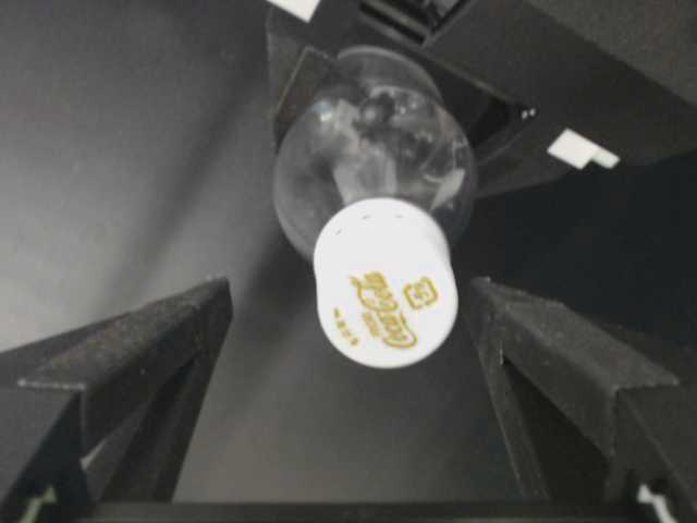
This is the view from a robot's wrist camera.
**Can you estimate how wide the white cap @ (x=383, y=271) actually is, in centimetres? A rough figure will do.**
3 centimetres.

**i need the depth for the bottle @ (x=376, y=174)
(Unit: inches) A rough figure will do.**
8 inches.

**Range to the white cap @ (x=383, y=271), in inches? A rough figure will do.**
6 inches.

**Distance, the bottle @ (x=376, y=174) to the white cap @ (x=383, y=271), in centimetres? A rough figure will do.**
6 centimetres.

